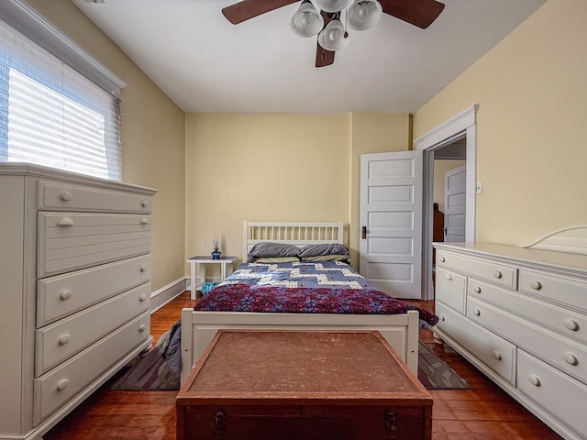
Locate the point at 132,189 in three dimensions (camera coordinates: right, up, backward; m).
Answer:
(-1.04, 0.20, -1.73)

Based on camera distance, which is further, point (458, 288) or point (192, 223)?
point (192, 223)

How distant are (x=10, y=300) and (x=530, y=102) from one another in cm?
313

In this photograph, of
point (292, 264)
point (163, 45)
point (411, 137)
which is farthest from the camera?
point (411, 137)

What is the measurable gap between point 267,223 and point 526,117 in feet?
9.05

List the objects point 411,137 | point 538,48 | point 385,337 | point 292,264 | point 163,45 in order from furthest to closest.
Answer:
point 411,137 > point 292,264 > point 163,45 > point 538,48 > point 385,337

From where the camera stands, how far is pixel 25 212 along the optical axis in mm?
1089

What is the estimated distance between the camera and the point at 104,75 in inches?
83.9

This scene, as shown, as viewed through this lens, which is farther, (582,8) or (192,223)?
(192,223)

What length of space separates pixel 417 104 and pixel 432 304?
246cm

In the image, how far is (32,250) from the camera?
111cm

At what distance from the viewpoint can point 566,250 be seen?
161cm

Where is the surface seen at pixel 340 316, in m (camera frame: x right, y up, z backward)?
(0.26, -0.54, -1.49)

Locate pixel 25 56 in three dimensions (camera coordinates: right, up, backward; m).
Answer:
(-1.55, 0.94, -1.55)

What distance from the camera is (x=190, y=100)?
130 inches

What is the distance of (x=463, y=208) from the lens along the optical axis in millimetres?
4477

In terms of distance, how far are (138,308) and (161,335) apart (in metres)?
0.67

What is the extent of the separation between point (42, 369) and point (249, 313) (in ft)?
2.94

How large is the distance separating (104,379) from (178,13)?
2388 mm

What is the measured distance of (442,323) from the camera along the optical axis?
214 cm

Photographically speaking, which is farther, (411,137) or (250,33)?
(411,137)

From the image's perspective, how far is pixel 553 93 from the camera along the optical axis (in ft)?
5.65

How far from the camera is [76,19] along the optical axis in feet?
6.17
